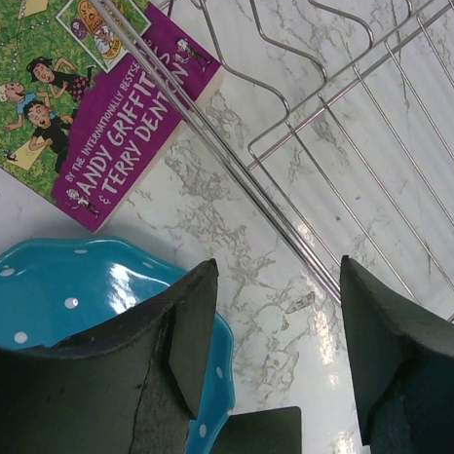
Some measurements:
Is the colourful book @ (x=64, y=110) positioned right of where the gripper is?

no

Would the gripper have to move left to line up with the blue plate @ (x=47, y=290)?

yes

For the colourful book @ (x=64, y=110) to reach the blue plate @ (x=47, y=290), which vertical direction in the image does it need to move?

down

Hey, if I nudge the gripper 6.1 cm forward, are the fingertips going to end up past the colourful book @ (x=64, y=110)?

no

